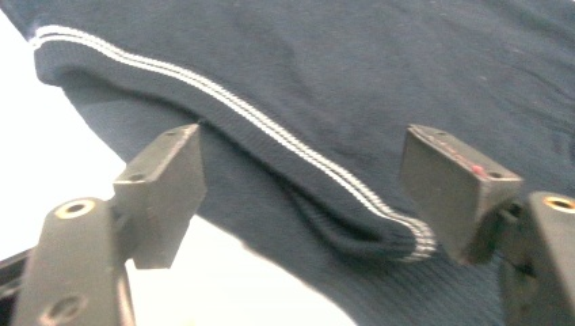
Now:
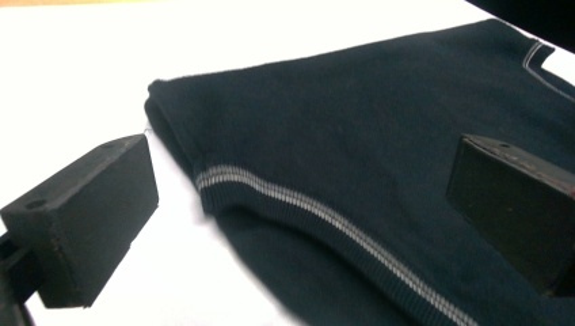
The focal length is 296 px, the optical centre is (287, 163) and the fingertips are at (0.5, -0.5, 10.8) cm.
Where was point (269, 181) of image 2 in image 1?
[129, 51]
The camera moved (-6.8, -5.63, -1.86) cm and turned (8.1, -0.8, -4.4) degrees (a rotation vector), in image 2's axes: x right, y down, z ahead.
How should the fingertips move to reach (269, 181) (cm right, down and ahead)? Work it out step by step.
Same point in image 1: (129, 51)
Lens distortion: small
Without the rotation = (129, 51) rotated by (-8.1, 0.8, 4.4) degrees = (148, 86)
Parallax in x = 148 − 269 = -121 px
Pixels from centre = 148 − 287 = -139 px
Depth = (focal length × move right − pixels from centre × move ahead) ÷ parallax = (296 × (-6.8) − (-139) × (-1.86)) ÷ (-121) = (-2012.8 − 258.54) ÷ (-121) = -2271.34 ÷ (-121) = 18.8 cm
Right of the camera = (x − centre x) × depth ÷ focal length = (269 − 287) × 18.8 ÷ 296 = -1.1 cm
Down from the camera = (y − centre y) × depth ÷ focal length = (181 − 163) × 18.8 ÷ 296 = 1.1 cm
From the fingertips = (right, down, depth) − fingertips = (-1.1, 1.1, 18.8) − (0.5, -0.5, 10.8) = (-1.6, 1.6, 8.0) cm
Between the fingers? no
